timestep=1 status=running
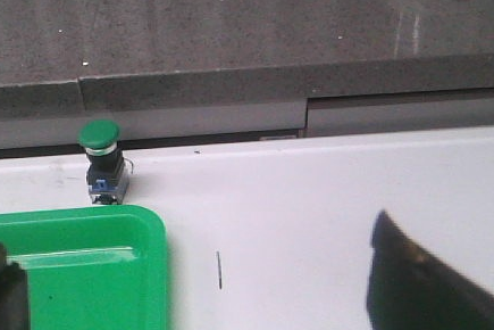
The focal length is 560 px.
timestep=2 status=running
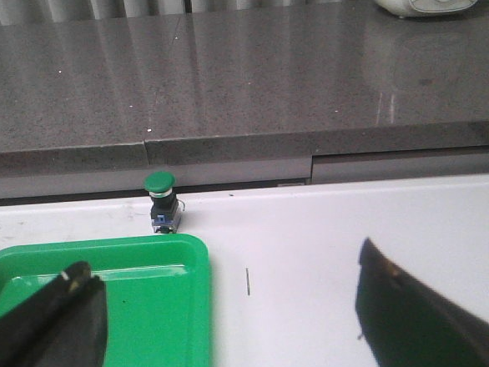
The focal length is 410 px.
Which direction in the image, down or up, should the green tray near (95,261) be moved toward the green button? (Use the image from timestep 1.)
Up.
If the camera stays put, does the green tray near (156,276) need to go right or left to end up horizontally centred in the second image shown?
Right.
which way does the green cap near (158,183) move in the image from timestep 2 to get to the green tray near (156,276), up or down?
Down.
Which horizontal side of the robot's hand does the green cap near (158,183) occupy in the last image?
Left.
